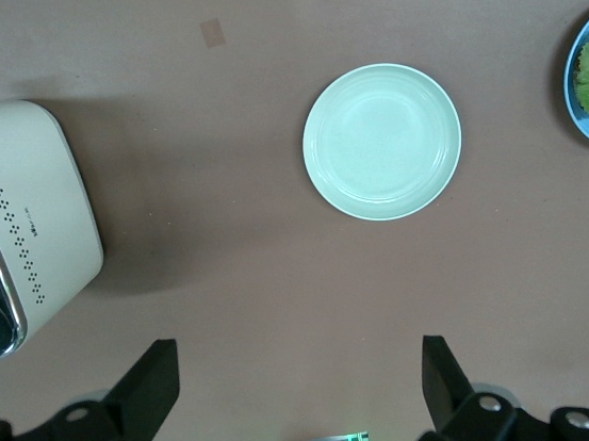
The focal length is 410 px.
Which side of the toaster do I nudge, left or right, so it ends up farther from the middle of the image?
Right.
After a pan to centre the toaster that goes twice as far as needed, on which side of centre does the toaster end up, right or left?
Right.
